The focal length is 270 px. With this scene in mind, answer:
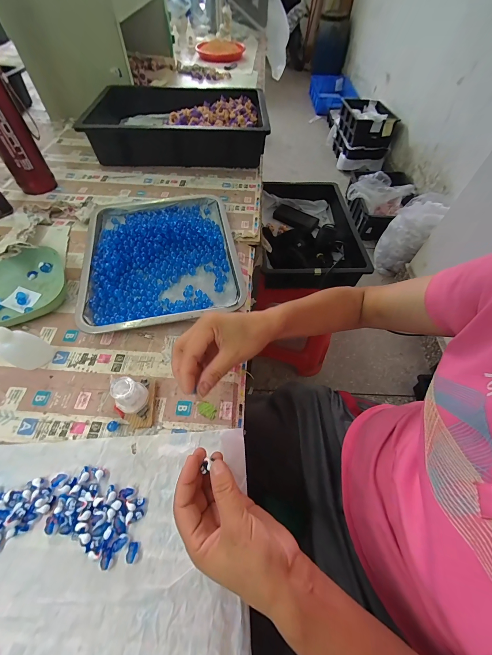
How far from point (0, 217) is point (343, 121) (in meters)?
2.26

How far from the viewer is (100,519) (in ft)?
0.92

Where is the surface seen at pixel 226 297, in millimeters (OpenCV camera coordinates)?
(-33, -50, 446)

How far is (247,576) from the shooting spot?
0.20 metres

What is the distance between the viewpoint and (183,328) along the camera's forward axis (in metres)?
0.42

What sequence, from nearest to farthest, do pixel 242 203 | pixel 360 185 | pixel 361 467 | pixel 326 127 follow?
1. pixel 361 467
2. pixel 242 203
3. pixel 360 185
4. pixel 326 127

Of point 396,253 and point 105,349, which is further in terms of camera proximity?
point 396,253

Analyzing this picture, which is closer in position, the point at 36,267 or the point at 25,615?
the point at 25,615

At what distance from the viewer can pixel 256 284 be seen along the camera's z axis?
2.516 ft

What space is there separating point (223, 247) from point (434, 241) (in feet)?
3.71

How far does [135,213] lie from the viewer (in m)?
0.55

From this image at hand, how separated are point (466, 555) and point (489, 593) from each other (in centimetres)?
2.3

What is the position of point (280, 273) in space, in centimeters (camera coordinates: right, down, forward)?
(9.2, -14.4, 71.2)

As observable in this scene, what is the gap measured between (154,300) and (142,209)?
0.24m

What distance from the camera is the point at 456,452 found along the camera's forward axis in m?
0.24

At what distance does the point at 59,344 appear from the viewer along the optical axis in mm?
400

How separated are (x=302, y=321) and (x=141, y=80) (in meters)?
1.19

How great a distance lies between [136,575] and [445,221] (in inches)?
56.25

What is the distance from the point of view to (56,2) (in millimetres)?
632

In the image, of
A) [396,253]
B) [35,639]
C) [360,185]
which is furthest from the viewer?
[360,185]

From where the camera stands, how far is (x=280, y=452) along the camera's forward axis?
18.51 inches

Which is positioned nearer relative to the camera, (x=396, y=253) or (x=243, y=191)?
(x=243, y=191)

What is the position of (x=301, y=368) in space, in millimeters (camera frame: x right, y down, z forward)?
(237, 177, 1139)
